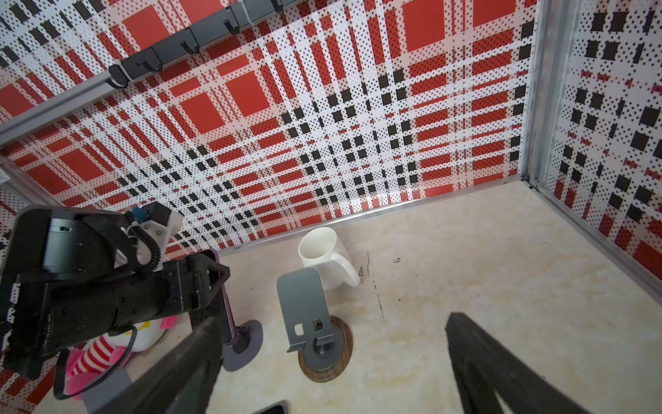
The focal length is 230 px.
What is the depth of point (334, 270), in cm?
43.3
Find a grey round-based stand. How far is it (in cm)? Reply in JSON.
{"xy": [238, 358], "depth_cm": 42.1}
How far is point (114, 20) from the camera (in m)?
0.407
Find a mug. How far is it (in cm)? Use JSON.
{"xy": [332, 257], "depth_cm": 41.9}
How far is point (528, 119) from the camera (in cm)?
49.0
